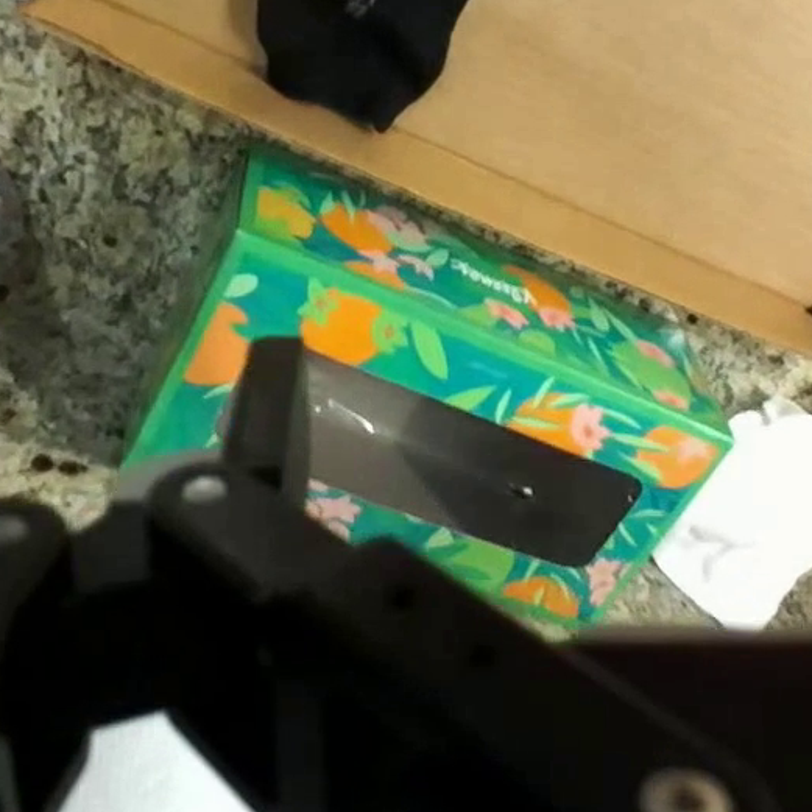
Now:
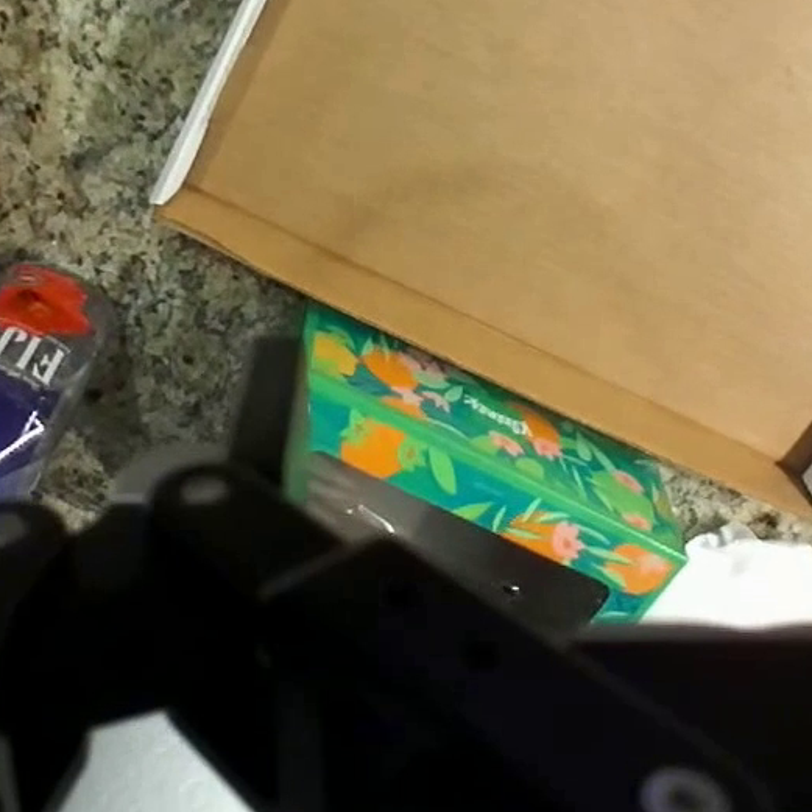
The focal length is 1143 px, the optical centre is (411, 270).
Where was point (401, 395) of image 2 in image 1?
[371, 260]
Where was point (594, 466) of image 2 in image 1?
[613, 337]
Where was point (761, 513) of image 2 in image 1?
[808, 385]
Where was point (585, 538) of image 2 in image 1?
[609, 423]
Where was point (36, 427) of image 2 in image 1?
out of view
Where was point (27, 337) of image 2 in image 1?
out of view
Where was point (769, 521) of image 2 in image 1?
out of view
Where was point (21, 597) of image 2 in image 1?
on the gripper
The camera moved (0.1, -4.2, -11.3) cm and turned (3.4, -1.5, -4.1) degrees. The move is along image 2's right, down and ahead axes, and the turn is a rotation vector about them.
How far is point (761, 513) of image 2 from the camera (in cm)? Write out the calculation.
In image 1: (808, 385)
Lens distortion: small
Corrected for the turn = (808, 385) rotated by (-3.4, 1.5, 4.1) degrees = (834, 485)
Shift in x = 834 − 761 = 73 px
Pixels from centre = 834 − 411 = 423 px
Depth = (focal length × move right − pixels from centre × move ahead) ÷ shift = (1143 × 0.1 − 423 × (-11.3)) ÷ 73 = (114.3 − (-4779.9)) ÷ 73 = 4894.2 ÷ 73 = 67.0 cm
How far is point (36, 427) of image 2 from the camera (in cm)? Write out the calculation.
In image 1: out of view, so can't triangulate
Estimated depth ≈ 51.5 cm
